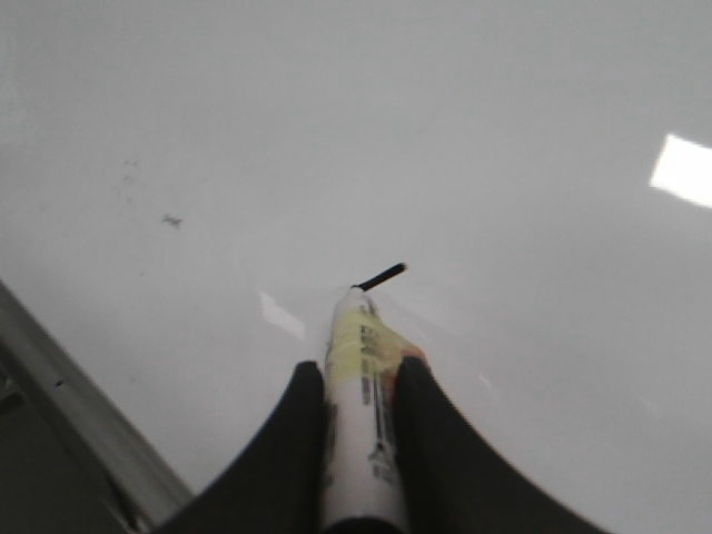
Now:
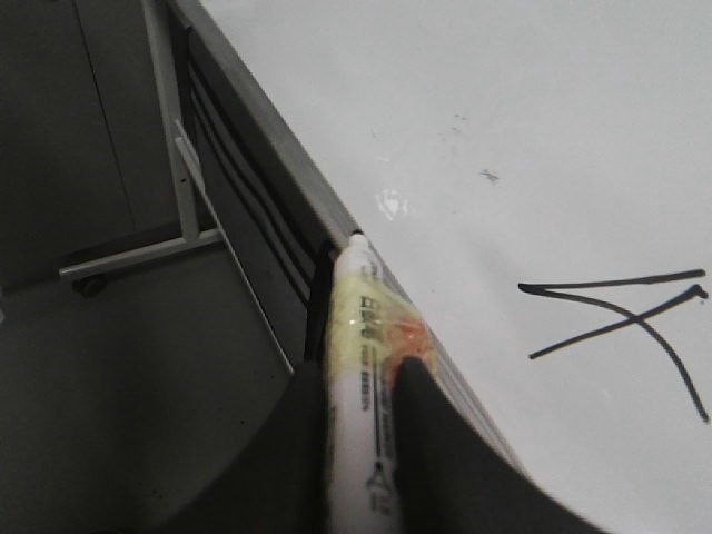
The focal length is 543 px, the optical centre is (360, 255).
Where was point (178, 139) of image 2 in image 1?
out of view
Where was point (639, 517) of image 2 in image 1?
out of view
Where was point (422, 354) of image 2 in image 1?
moved
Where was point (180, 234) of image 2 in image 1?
out of view
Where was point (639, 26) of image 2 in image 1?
[283, 21]
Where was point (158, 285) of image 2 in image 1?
out of view
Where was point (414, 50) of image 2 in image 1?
[73, 102]
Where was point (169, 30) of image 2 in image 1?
out of view
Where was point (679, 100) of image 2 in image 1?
[337, 87]
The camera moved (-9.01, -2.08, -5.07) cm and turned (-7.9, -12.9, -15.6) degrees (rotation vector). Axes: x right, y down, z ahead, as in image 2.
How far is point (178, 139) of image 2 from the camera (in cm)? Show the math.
Match in image 1: out of view, so can't triangulate
Depth by eye ≈ 98.6 cm
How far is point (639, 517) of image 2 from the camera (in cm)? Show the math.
Match in image 1: out of view, so can't triangulate
Depth by eye ≈ 23.8 cm
